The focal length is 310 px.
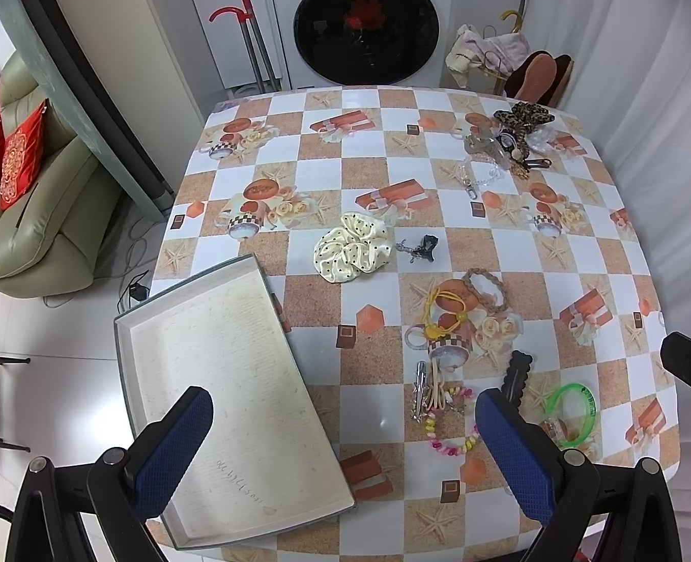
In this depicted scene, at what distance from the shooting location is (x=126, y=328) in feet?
1.11

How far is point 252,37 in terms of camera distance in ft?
2.38

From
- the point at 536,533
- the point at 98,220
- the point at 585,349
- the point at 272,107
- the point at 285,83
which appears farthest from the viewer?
the point at 285,83

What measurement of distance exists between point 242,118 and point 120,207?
1.12 m

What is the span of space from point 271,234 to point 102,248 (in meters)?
1.23

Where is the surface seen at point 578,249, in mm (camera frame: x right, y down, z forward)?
(344, -52, 371)

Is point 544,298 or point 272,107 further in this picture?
point 272,107

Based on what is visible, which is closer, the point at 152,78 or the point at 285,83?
the point at 152,78

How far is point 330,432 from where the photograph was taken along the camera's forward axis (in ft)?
0.98

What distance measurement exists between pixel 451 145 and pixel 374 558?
57.0cm

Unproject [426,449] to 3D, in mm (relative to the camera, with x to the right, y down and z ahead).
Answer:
(84, 174, 284)

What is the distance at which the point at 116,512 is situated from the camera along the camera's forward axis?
0.133ft

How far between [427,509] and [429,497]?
0.049ft

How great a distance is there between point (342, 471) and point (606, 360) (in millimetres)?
366

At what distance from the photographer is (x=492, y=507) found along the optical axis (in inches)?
9.68

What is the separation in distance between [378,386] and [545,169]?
44.7 cm

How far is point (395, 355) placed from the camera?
12.90 inches

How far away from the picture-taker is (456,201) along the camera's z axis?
16.01 inches

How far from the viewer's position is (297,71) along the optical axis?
0.98 meters

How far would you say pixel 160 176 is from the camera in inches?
40.65

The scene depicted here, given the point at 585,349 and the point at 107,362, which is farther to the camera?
the point at 107,362

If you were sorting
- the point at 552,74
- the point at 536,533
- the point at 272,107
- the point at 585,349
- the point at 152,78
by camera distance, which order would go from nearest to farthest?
1. the point at 536,533
2. the point at 585,349
3. the point at 272,107
4. the point at 552,74
5. the point at 152,78

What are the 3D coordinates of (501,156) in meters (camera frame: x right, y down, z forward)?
(0.242, -0.198, 0.420)
